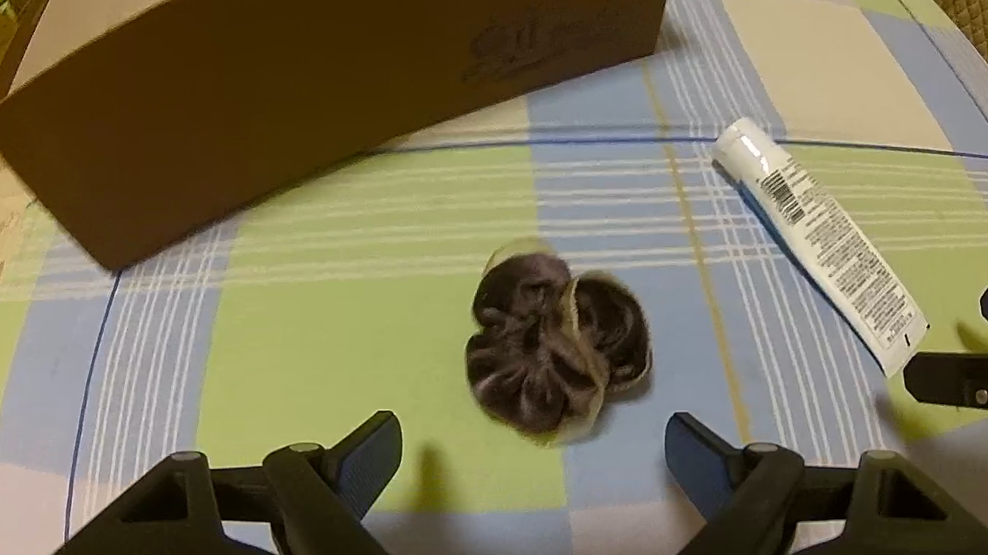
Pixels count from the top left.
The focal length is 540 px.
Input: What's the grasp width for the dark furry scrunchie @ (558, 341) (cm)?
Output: 6.0cm
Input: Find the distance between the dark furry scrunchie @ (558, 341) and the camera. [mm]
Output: 170mm
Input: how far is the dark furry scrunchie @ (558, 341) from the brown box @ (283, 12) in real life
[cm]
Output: 16.1cm
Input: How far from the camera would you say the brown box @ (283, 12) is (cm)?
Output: 17.4cm
